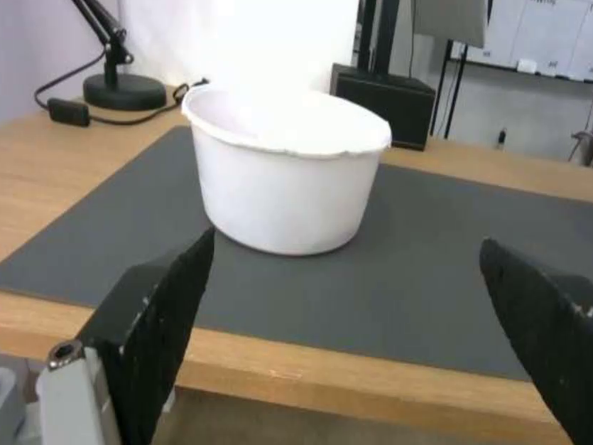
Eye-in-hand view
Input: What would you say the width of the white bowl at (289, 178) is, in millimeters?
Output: I'd put it at 188 millimeters.
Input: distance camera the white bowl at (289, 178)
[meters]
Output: About 0.319 meters.
